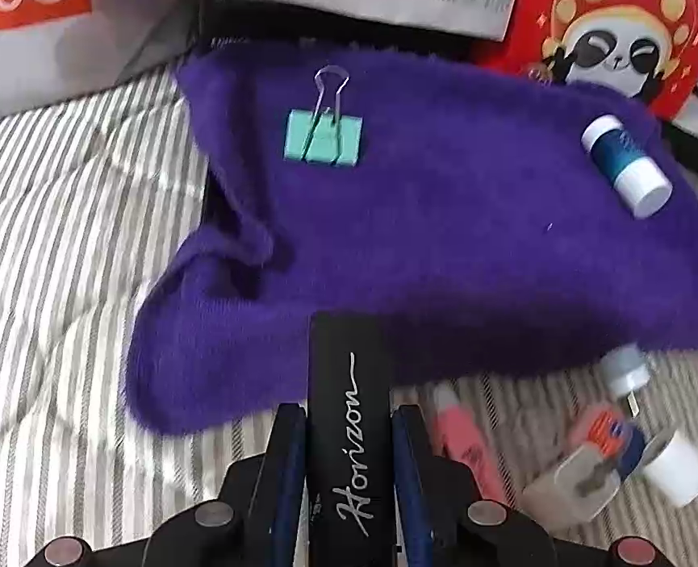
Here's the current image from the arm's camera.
[request] So how much further back is the surface at <398, 260> than the surface at <404, 321>, then? (in meters) A rough figure will do. Just the number.
[reply] 0.06
[request] Tell me how far into the scene the surface at <650, 0> sits, measured from the camera. (in meters) A rough figure will do. Just the number.
[reply] 0.29
[request] What's the depth of the surface at <253, 169> in this frame? (in meters) A rough figure will do. Just the number.
[reply] 0.25
[request] Give me the direct distance from the surface at <336, 17> to the surface at <27, 68>. (in meters) A rough figure will do. Just the number.
[reply] 0.21
[request] What's the depth of the surface at <80, 553> in this frame? (in meters) A rough figure will do. Just the number.
[reply] 0.06
[request] What depth does the camera see the surface at <336, 17> at? (in meters) A rough figure will do. Just the number.
[reply] 0.32
[request] Is the surface at <27, 68> in excess of 0.5m from the lens?
[reply] No.
